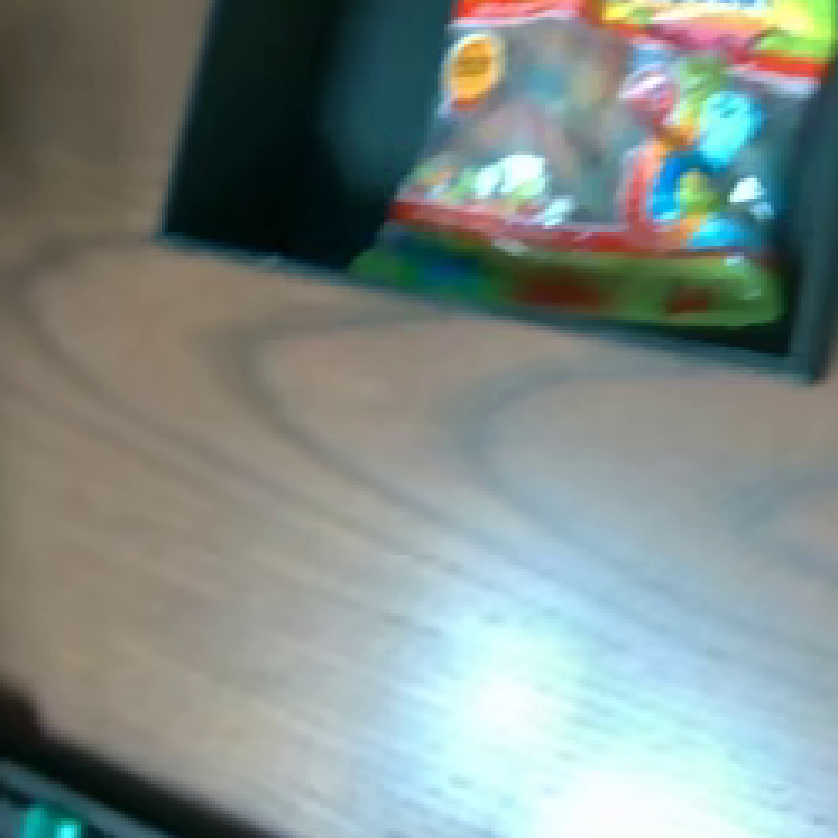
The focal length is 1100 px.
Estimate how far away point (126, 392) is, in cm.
42.8
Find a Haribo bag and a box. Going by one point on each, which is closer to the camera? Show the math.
Haribo bag: pixel (644, 31), depth ≈ 35.3 cm
Box: pixel (314, 92), depth ≈ 40.6 cm
Depths: 35.3 < 40.6
Answer: Haribo bag
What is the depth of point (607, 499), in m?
0.360
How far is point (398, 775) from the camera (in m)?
0.374
